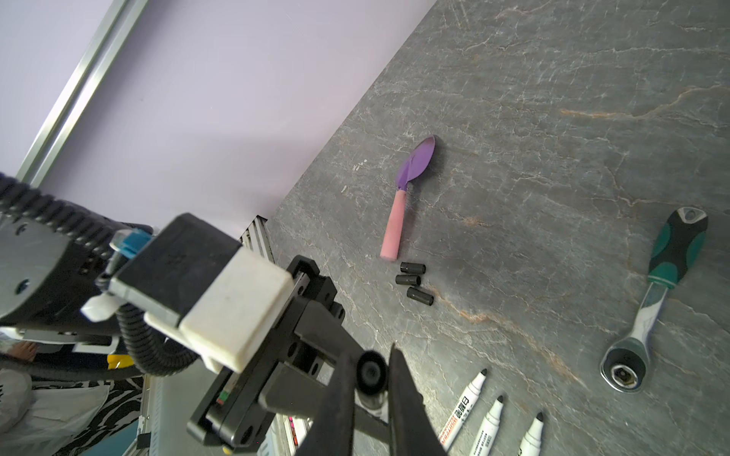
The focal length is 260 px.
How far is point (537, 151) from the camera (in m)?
0.318
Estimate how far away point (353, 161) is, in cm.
53.2
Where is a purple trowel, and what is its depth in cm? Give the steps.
Position in the image: (414, 165)
Edge pixels: (382, 258), (423, 140)
Apparent span = √((423 - 382)² + (258 - 140)²) = 125 px
Actual span ≈ 19.2 cm
Depth = focal length × actual span / apparent span = 260 × 19.2 / 125 = 39.9 cm
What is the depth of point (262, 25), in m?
0.481
